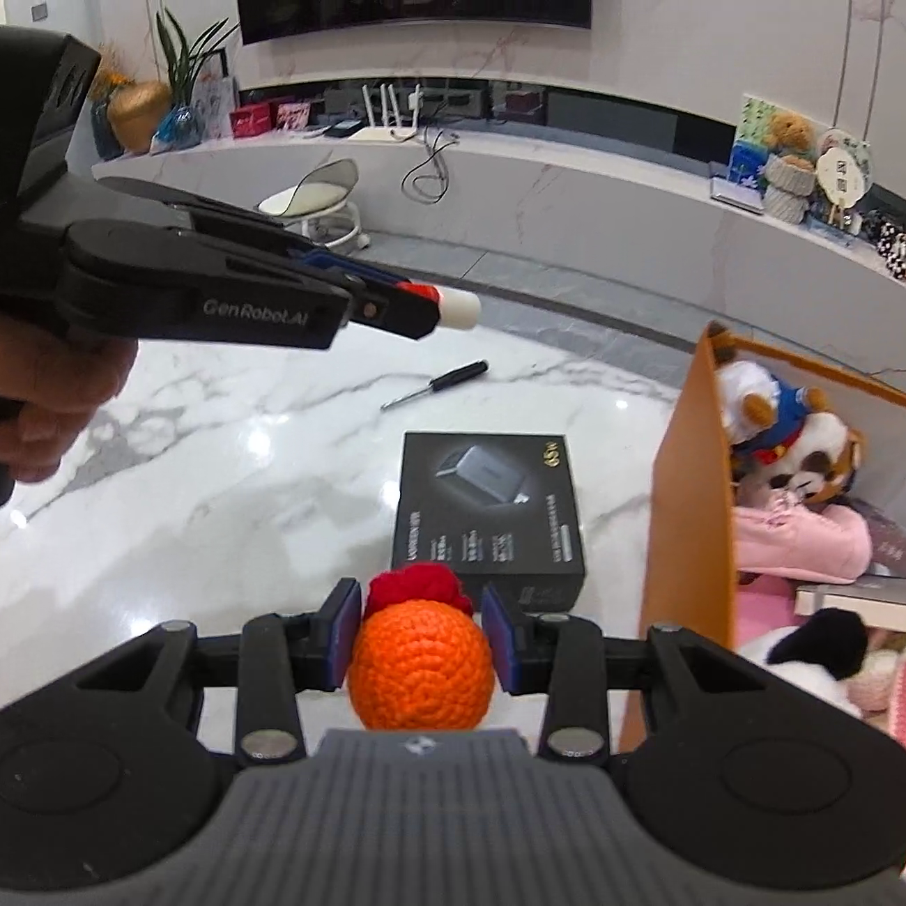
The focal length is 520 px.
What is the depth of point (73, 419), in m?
0.149
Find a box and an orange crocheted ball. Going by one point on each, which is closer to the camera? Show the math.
Box: at (485, 504), depth ~ 28.4 cm
Orange crocheted ball: at (419, 671), depth ~ 10.2 cm
Depths: 10.2 < 28.4
Answer: orange crocheted ball
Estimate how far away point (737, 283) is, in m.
1.136
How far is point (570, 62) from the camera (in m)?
1.118
